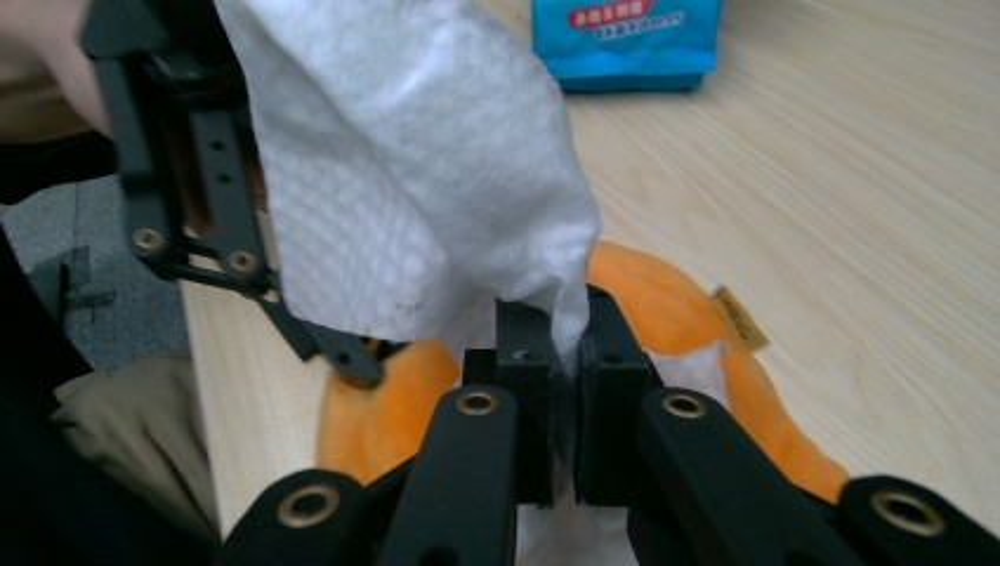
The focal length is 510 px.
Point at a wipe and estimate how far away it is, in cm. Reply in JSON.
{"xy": [435, 218], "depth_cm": 8.3}
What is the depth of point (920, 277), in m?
0.230
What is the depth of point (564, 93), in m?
0.342
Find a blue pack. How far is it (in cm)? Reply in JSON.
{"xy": [612, 43], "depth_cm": 30.8}
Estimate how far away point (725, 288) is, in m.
0.234
